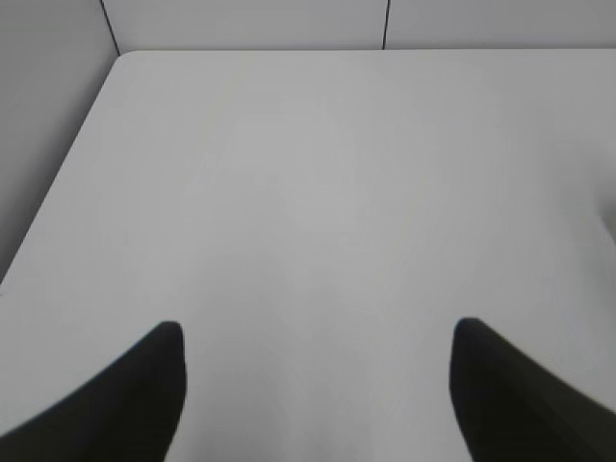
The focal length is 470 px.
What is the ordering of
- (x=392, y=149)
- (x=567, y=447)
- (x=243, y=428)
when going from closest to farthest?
(x=567, y=447) < (x=243, y=428) < (x=392, y=149)

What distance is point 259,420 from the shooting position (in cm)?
31.8

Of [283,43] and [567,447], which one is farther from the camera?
[283,43]

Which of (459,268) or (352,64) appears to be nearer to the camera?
(459,268)

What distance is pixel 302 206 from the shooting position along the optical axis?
1.498ft

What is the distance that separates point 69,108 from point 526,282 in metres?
0.509

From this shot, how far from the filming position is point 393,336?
0.364 metres

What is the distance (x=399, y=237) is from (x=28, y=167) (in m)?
0.367

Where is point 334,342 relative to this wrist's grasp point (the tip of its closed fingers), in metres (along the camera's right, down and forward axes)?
(0.016, 0.062, 0.239)

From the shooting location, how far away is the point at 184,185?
0.474 metres

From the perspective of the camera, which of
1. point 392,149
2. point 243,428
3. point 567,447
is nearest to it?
point 567,447

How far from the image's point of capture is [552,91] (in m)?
0.601

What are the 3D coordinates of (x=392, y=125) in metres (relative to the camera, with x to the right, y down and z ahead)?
(0.094, -0.107, 0.548)

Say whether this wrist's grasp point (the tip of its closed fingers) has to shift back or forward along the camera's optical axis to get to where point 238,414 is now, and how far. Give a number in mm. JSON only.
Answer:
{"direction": "forward", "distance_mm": 200}

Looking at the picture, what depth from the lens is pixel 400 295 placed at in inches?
15.30

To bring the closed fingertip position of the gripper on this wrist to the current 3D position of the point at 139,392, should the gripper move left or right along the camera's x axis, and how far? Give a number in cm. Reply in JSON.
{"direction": "left", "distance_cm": 3.5}

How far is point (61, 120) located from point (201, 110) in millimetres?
152

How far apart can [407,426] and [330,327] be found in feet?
0.288

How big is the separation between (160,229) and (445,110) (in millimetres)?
358

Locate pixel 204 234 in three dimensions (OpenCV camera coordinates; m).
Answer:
(-0.097, 0.015, 0.430)

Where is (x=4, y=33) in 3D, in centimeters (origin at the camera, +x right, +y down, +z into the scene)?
(-27.4, -16.5, 42.5)

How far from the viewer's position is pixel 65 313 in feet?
1.218

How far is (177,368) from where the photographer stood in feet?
0.368

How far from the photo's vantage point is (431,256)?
41.6 cm

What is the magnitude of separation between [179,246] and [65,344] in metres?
0.115

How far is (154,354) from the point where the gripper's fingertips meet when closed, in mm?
41

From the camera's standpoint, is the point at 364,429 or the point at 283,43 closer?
the point at 364,429
